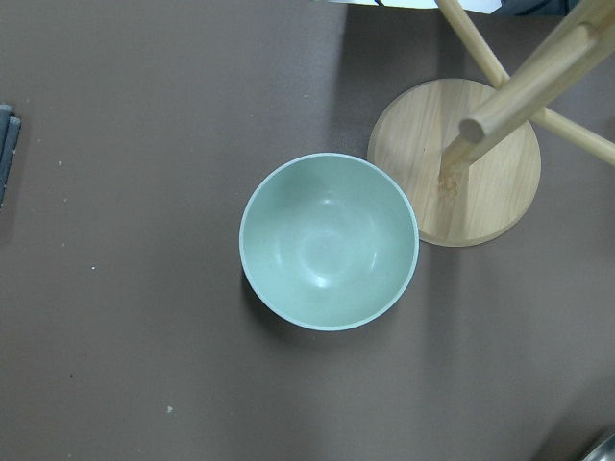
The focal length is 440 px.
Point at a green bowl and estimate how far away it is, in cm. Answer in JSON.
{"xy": [330, 230], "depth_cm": 37.9}
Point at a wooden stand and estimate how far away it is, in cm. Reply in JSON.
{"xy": [468, 196], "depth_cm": 37.9}
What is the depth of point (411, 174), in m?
0.384
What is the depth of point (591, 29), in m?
0.170
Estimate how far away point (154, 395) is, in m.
0.373
